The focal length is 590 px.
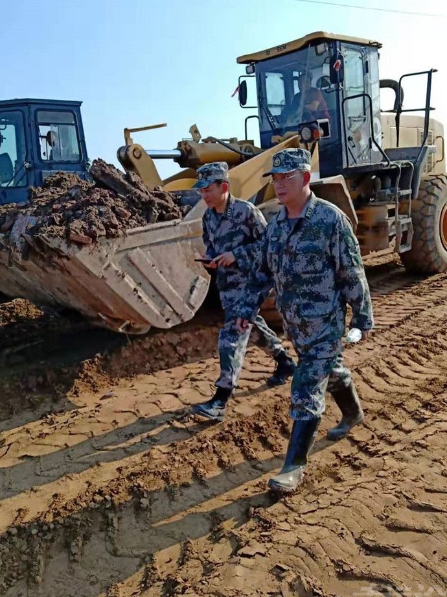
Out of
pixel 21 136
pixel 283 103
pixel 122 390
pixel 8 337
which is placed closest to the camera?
pixel 122 390

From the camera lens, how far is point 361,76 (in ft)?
23.6

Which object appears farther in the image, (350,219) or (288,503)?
(350,219)

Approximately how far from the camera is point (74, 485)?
3364mm

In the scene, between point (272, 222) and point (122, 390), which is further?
point (122, 390)

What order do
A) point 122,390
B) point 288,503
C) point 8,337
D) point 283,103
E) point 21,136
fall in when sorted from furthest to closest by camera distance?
1. point 21,136
2. point 283,103
3. point 8,337
4. point 122,390
5. point 288,503

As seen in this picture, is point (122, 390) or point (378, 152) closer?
point (122, 390)

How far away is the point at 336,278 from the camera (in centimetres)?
309

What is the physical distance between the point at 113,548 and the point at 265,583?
82 cm

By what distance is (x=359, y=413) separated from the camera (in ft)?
12.3

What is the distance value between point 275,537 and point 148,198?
113 inches

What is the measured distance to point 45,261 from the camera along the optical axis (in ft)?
13.9

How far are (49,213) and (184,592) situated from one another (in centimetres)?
283

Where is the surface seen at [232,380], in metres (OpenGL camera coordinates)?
(0.06, -0.54, -3.95)

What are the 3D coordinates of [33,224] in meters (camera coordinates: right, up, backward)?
(-1.35, 0.52, -4.21)

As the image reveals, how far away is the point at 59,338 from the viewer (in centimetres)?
560

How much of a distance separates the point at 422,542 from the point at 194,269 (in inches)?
110

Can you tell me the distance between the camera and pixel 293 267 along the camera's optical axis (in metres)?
3.07

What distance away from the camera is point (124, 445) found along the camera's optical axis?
12.3 feet

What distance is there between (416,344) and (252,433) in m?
2.13

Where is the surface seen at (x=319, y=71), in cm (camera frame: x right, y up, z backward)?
(111, 264, -688)

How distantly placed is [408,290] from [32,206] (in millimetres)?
4779

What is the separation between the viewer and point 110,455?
12.0ft
